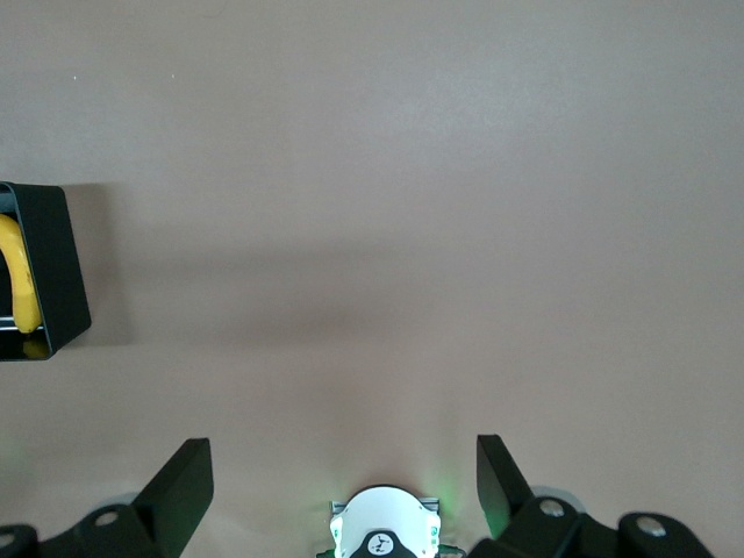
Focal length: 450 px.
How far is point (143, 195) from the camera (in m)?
0.655
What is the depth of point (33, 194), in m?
0.584
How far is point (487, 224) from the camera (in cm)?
64.3
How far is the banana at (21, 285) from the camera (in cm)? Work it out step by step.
True size ≈ 16.2 cm
Edge pixels: (8, 217), (30, 331)
Apparent size = √((30 − 8)² + (331 − 217)²) = 116 px
Distance from the camera = focal length × true size / apparent size = 450 × 16.2 / 116 = 62.8 cm
